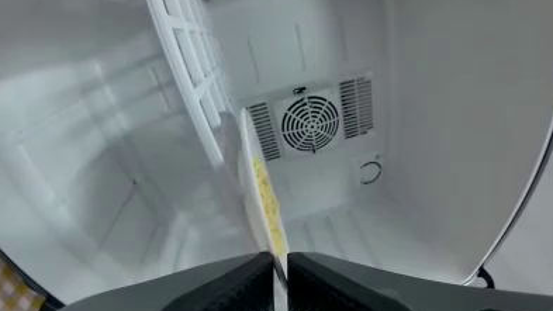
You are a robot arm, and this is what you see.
How wide does the hand have to open to take the round fan vent?
[A] 1 inch [B] 3 inches
B
Could you estimate how far the round fan vent is from the camera?
[A] 11 inches [B] 6 inches [C] 20 inches [D] 37 inches
A
